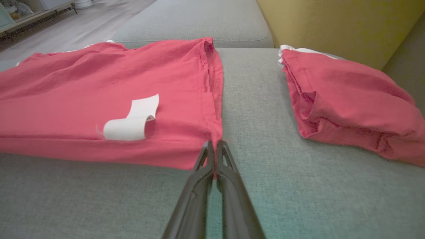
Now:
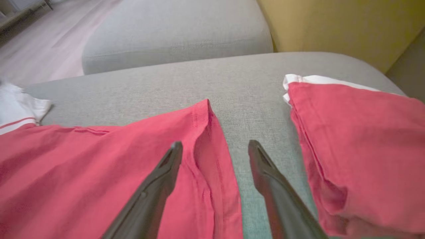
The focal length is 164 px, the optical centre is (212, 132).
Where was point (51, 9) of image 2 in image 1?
[76, 13]
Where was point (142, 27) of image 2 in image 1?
[166, 24]
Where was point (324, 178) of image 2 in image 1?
[302, 92]
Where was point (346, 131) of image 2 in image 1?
[320, 72]
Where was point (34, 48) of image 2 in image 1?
[55, 43]
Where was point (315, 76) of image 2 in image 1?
[302, 49]
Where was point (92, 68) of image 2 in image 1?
hidden
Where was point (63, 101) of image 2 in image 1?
hidden
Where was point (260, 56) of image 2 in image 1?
[263, 48]
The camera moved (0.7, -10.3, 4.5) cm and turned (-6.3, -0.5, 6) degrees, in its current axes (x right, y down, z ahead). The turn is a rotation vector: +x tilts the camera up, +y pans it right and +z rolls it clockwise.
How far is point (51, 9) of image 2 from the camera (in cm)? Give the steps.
Match in image 1: (76, 13)
Lens distortion: too large to triangulate
Estimated depth ≈ 202.7 cm
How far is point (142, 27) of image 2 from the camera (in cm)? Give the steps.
Match in image 1: (166, 24)
Lens distortion: small
Corrected for the turn = (166, 24) rotated by (6.3, 0.5, -6) degrees = (151, 2)
Disparity in y = 2 − 27 = -25 px
Pixels from centre = 2 − 132 = -130 px
Depth = (focal length × move down − pixels from centre × move ahead) ÷ disparity = (164 × (-10.3) − (-130) × 4.5) ÷ (-25) = (-1689.2 − (-585)) ÷ (-25) = -1104.2 ÷ (-25) = 44.2 cm
